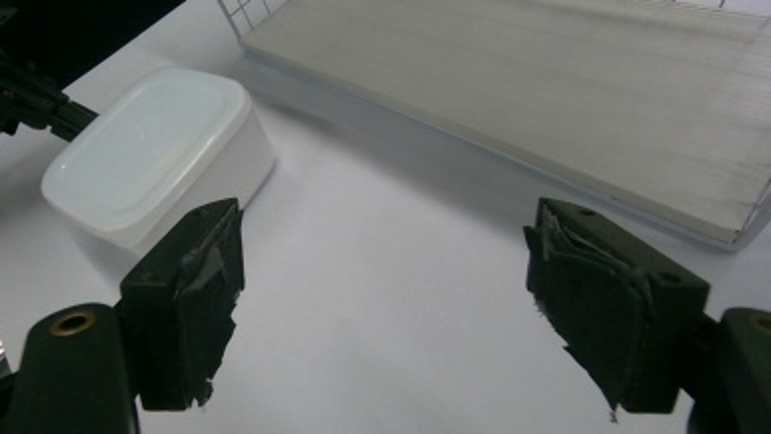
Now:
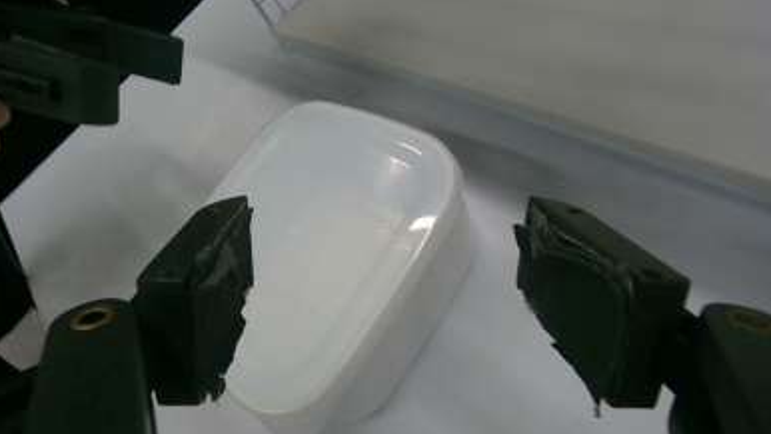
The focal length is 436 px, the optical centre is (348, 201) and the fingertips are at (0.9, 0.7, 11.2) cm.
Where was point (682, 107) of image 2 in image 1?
[553, 129]
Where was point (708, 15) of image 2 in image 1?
[576, 66]
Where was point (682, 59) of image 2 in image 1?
[557, 95]
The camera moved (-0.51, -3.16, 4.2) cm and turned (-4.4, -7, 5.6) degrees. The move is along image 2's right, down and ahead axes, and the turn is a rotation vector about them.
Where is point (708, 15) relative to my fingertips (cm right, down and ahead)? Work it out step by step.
In image 1: (576, 66)
Lens distortion: small
With the camera's turn undone = (576, 66) rotated by (4.4, 7, -5.6) degrees = (639, -11)
Parallax in x = 639 − 708 = -69 px
Pixels from centre = 639 − 348 = 291 px
Depth = (focal length × move right − pixels from centre × move ahead) / parallax = (436 × (-0.51) − 291 × 4.2) / (-69) = (-222.36 − 1222.2) / (-69) = -1444.56 / (-69) = 20.9 cm
Right of the camera ≈ 17.4 cm
Down from the camera ≈ -9.0 cm
Offset = (right, down, depth) − fingertips = (17.4, -9.0, 20.9) − (0.9, 0.7, 11.2) = (16.5, -9.7, 9.7) cm
If I closed now, would that point be between the fingertips? no
